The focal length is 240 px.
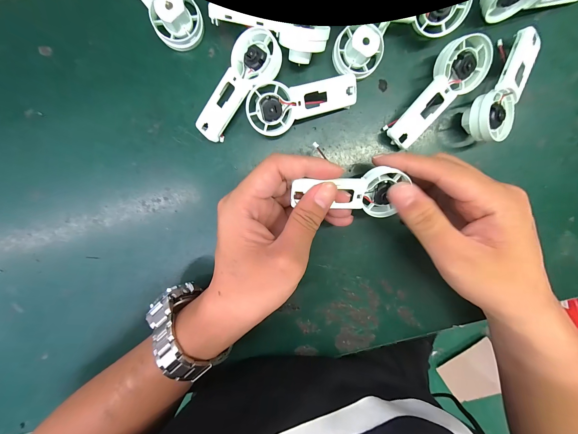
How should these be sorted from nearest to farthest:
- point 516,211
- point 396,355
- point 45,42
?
point 516,211, point 45,42, point 396,355

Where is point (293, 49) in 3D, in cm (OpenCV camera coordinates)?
(0.3, -13.3, 19.5)

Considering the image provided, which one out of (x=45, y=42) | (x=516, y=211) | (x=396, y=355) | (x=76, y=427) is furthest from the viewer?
(x=396, y=355)

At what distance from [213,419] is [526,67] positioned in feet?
1.203

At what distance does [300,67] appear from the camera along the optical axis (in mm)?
213

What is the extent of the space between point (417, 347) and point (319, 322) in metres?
0.219

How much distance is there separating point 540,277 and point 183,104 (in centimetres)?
30.2

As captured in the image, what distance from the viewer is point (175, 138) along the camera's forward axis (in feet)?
0.738

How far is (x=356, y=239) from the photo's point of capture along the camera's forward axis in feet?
0.778

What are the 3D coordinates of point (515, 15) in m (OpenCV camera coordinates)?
(0.192, -0.171, 0.208)

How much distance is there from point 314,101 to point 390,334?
235mm

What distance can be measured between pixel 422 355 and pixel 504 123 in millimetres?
343

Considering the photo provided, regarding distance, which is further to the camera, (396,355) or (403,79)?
(396,355)

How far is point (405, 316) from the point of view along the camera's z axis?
0.248m

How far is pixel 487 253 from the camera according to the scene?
0.524 ft

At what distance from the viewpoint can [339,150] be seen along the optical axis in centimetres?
22.8

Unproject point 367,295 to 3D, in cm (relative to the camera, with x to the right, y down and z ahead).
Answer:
(7.8, 7.9, 24.4)

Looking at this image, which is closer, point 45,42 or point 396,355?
point 45,42

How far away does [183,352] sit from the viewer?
0.576 feet

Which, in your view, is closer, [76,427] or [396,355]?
[76,427]

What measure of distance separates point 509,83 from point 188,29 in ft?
0.863

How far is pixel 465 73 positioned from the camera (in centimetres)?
19.3

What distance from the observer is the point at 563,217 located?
234 mm
